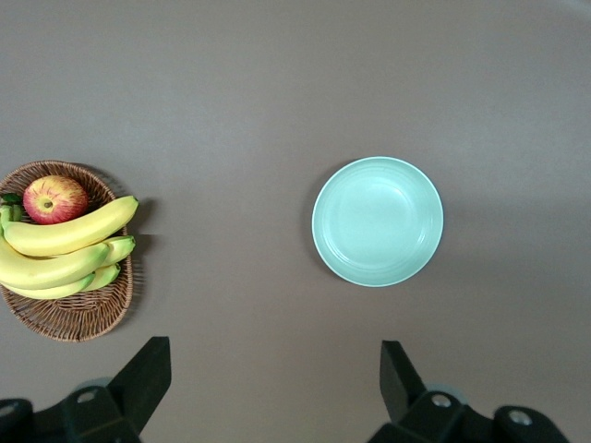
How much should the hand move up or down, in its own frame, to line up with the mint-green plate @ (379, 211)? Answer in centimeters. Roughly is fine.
up: 5cm

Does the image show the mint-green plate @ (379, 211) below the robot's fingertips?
no

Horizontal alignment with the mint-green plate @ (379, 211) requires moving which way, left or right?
right

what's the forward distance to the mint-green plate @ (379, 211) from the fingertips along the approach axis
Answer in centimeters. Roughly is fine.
around 40cm

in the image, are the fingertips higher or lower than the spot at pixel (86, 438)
higher

